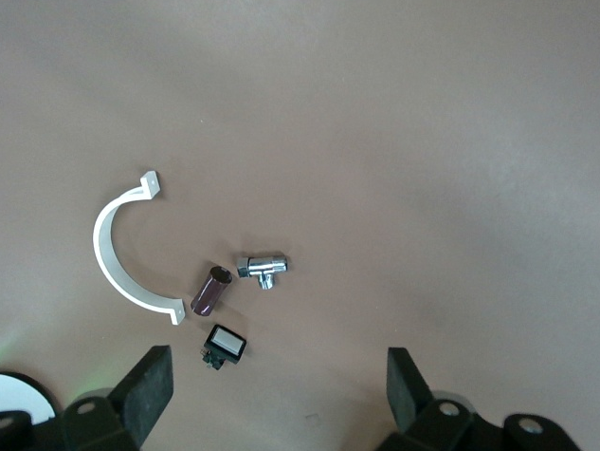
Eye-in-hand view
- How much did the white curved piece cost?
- Can't tell from the photo
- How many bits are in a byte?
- Eight bits
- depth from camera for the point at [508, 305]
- Close to 433 mm.
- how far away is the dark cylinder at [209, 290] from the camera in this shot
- Depth: 447 mm.
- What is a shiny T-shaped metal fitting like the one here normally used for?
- It is normally used to join pipes or hoses, or to control the flow between them.
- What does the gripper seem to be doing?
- Probably getting ready to pick up small parts
